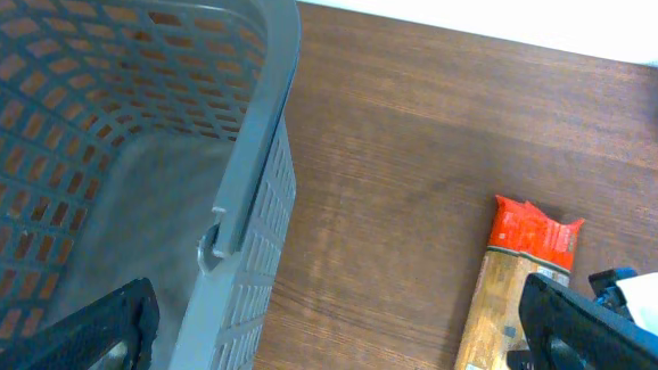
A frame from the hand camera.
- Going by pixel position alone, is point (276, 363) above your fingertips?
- No
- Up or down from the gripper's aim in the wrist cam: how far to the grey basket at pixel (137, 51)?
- Up 0.021m
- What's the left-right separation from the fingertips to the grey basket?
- Left 0.177m
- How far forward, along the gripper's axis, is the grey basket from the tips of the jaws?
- Around 0.257m
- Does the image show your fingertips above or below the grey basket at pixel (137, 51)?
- Below
